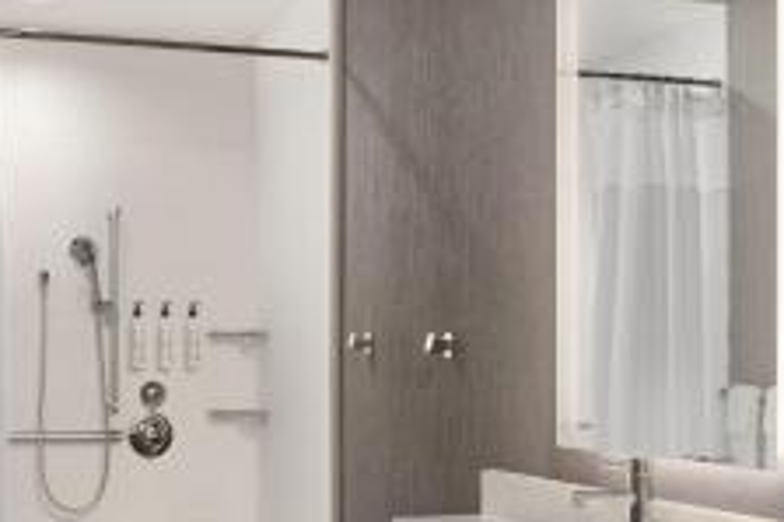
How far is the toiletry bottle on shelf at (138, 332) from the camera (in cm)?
438.7
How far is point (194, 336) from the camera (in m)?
4.418
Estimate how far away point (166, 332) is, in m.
4.398
